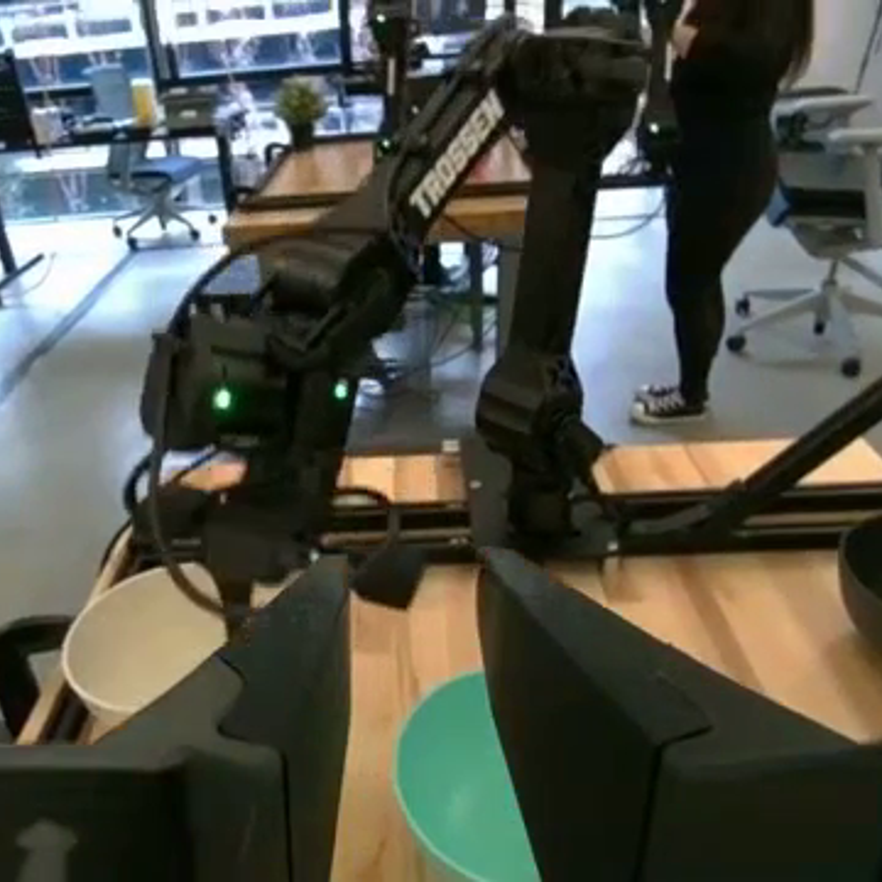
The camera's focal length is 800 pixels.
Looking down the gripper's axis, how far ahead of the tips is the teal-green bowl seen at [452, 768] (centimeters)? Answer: 28.5 centimeters
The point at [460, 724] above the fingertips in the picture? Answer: No
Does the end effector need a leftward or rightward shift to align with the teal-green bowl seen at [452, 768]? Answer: Right
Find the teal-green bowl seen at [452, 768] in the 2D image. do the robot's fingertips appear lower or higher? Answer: Higher
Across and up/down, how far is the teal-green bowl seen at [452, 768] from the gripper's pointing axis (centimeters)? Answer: Right: 5.8 centimeters, down: 28.7 centimeters
